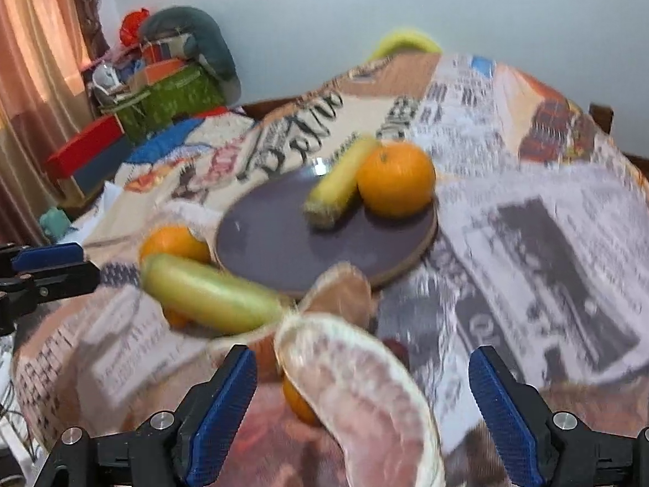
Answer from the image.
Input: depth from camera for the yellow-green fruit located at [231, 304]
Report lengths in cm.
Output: 19.9 cm
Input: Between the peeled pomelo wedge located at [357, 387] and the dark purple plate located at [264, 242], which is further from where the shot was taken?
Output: the dark purple plate
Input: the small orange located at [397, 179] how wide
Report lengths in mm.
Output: 65 mm
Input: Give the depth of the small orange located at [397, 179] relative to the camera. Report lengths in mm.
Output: 261 mm
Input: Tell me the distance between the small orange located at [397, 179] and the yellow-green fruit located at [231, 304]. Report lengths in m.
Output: 0.154 m
